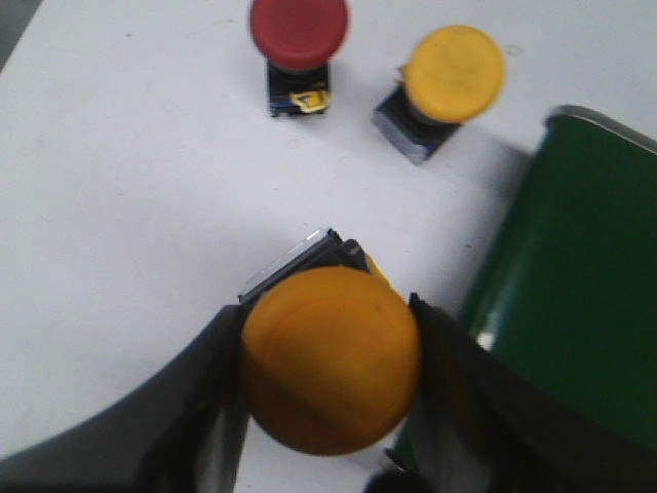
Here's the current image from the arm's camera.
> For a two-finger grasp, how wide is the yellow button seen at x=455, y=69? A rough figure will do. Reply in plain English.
The real-world width of the yellow button seen at x=455, y=69 is close to 4 cm.
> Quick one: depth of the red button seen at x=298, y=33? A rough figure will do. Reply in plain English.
From where the picture was taken, the red button seen at x=298, y=33 is about 19 cm away.
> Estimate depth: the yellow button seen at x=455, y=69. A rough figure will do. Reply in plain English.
The distance between the camera and the yellow button seen at x=455, y=69 comes out to 19 cm.
